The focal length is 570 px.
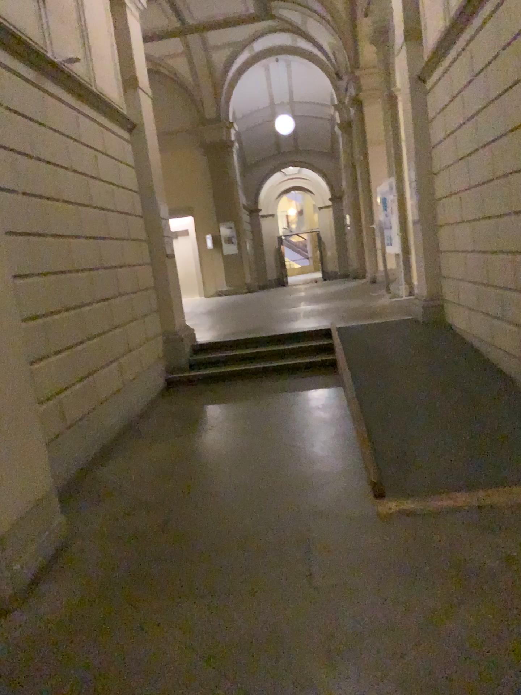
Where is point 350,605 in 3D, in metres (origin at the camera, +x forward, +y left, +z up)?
(2.25, -0.36, -1.04)

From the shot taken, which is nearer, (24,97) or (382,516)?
(382,516)

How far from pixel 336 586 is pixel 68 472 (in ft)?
7.34

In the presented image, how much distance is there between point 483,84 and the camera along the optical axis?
14.5ft

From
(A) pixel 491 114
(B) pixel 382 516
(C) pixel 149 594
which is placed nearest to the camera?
(C) pixel 149 594

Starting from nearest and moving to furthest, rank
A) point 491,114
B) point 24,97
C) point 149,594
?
point 149,594
point 24,97
point 491,114

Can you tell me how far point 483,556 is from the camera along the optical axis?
2.48 metres

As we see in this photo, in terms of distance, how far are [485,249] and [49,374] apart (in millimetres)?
3540

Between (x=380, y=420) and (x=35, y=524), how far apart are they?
7.79 ft

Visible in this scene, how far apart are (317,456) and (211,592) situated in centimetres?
157

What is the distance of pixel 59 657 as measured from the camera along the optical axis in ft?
7.17

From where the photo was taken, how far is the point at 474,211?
4.85 m

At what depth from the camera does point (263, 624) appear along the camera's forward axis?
87.2 inches

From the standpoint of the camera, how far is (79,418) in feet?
14.1

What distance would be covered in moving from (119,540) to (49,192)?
2544mm

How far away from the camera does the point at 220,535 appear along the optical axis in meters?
2.97

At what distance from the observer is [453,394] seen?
14.4ft

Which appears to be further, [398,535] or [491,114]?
[491,114]

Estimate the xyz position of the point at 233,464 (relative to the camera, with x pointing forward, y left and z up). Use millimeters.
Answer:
(3955, 178, -855)

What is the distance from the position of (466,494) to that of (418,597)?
94 centimetres

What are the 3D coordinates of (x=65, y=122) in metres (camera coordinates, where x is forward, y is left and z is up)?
(4.64, 1.57, 1.76)

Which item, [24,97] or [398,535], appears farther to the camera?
[24,97]

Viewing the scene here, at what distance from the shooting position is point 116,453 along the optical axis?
4508 mm
